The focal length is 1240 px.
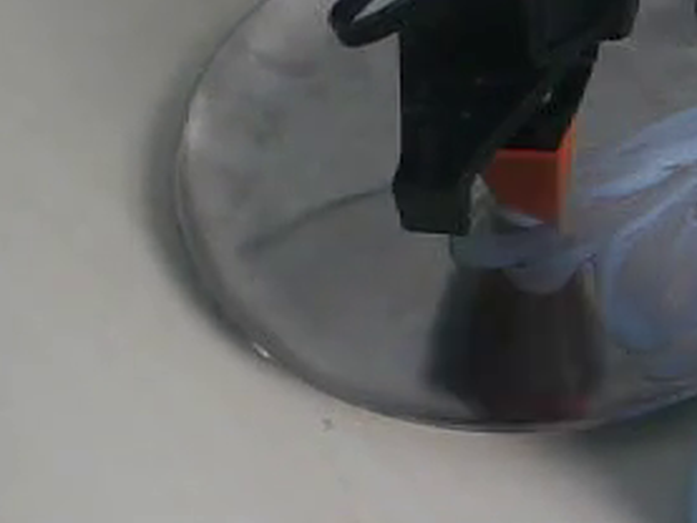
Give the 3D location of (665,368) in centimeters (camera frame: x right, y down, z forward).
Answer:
(10.5, 3.5, 40.7)

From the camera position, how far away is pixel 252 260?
1.500 feet

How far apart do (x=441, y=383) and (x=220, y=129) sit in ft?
0.484

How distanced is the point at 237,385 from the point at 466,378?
79 millimetres

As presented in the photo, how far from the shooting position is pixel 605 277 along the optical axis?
0.435 m

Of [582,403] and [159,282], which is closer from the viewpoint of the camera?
[582,403]

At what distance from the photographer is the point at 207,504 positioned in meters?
0.401

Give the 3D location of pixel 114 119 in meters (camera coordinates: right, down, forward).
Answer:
(-0.095, -0.057, 0.517)

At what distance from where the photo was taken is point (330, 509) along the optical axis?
39.4 cm

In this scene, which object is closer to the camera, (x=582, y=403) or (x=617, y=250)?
(x=582, y=403)

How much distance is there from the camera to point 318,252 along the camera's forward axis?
1.500 ft

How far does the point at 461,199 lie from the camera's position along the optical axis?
36.6 centimetres

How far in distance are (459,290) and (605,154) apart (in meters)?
0.083

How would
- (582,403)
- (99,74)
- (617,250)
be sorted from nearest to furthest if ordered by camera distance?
(582,403), (617,250), (99,74)

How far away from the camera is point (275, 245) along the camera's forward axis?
18.18 inches

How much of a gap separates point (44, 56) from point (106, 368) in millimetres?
169

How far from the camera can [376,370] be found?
0.420 meters

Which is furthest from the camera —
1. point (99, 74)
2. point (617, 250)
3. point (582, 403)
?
point (99, 74)

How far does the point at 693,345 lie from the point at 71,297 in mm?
223

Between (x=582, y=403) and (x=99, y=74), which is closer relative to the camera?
(x=582, y=403)

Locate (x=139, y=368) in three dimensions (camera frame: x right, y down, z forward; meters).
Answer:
(-0.073, 0.038, 0.438)

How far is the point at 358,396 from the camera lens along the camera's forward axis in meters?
0.411

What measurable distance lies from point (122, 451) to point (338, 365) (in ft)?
0.256
